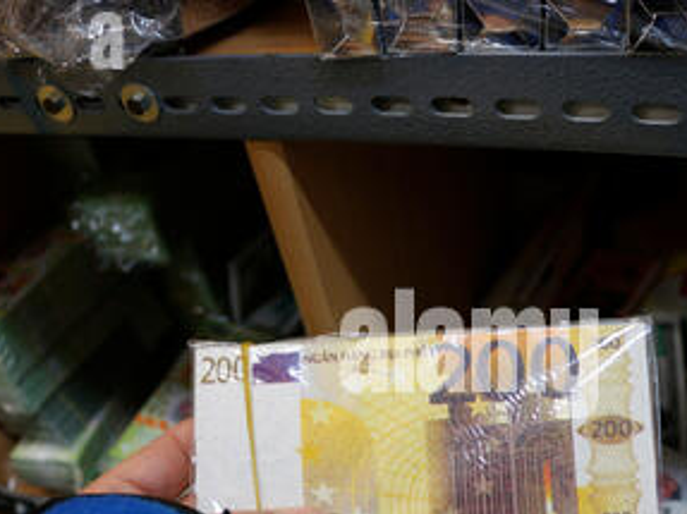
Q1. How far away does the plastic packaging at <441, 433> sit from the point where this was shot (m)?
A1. 0.304 m

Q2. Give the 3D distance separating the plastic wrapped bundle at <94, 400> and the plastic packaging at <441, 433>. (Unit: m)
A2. 0.239 m

